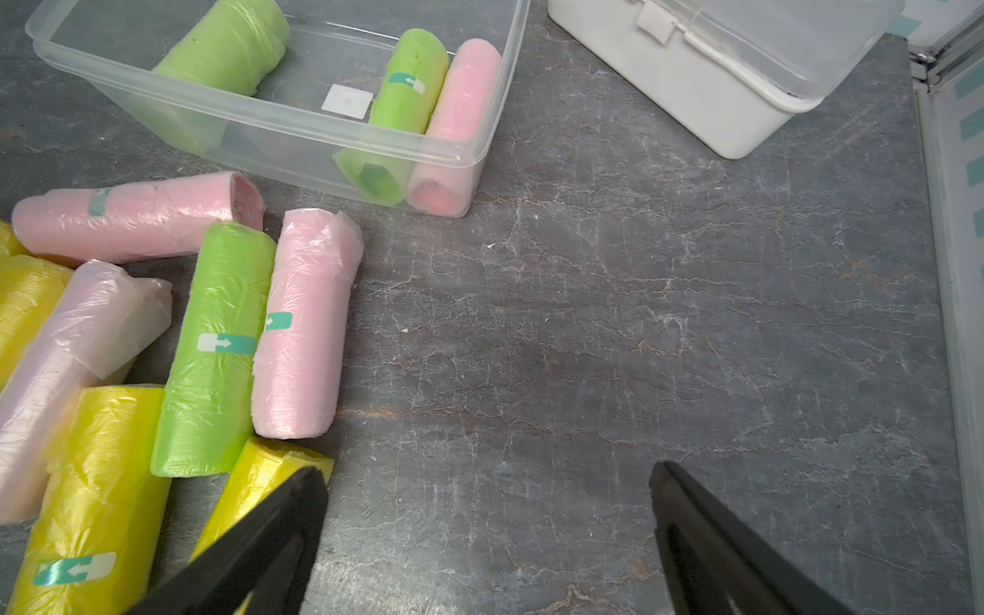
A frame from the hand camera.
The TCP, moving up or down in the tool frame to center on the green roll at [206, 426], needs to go 2.4 in down.
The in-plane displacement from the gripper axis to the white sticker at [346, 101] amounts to 5.2 in to the left and 3.9 in up.
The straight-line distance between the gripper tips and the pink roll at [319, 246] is 7.6 in.
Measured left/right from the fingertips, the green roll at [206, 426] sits 6.3 in to the left.
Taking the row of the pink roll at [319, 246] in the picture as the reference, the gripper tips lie below it.
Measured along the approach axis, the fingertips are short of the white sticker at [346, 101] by 12.0 in.
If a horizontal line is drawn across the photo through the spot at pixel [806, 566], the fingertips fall above it.
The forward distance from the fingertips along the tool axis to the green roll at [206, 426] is 3.2 in.
